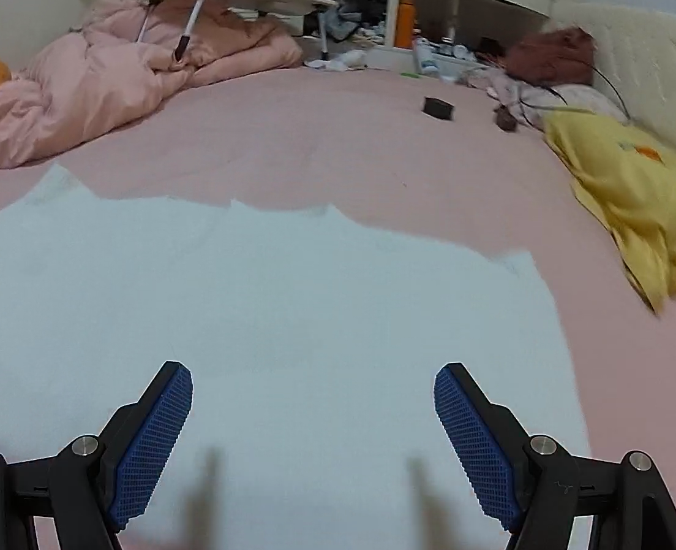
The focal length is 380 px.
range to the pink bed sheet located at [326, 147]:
51.9cm
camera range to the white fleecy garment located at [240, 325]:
23.4cm
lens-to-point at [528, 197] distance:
47.5cm
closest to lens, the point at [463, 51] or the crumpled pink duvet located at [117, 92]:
the crumpled pink duvet located at [117, 92]
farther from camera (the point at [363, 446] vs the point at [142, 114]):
the point at [142, 114]
